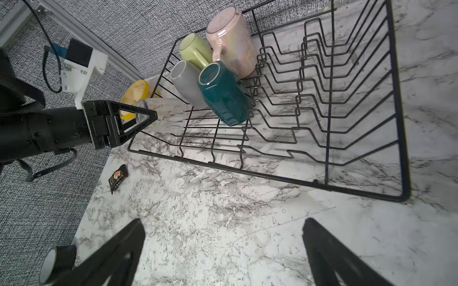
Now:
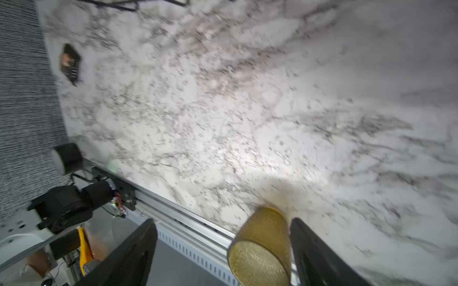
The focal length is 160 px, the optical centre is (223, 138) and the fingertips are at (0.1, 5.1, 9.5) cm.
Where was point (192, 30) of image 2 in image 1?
[213, 178]
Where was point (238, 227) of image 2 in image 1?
out of view
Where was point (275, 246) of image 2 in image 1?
out of view
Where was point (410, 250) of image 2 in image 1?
out of view
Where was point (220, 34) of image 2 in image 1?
[230, 185]
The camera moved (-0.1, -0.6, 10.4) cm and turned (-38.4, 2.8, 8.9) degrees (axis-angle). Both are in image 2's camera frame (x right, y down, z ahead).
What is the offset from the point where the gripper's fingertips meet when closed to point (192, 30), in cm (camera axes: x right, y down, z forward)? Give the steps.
Same point in image 1: (213, 178)
Lens distortion: small, but non-square pixels can throw off triangulation
Depth ≈ 24.0 cm
Right of the camera ≈ -4.6 cm
Down from the camera ≈ -15.1 cm
From the fingertips = (right, down, depth) - fingertips = (-4.6, -15.1, 24.0) - (0.1, 5.1, 9.5) = (-4.7, -20.2, 14.5) cm
Would closing now pinch that exact spot? no
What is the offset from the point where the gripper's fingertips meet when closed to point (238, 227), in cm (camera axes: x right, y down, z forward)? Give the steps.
Same point in image 1: out of view, so can't triangulate
Depth ≈ 28.3 cm
Right of the camera ≈ 2.7 cm
Down from the camera ≈ 14.7 cm
From the fingertips = (right, down, depth) - fingertips = (2.7, 14.7, 28.3) - (0.1, 5.1, 9.5) = (2.6, 9.6, 18.8) cm
Would closing now pinch that exact spot? no
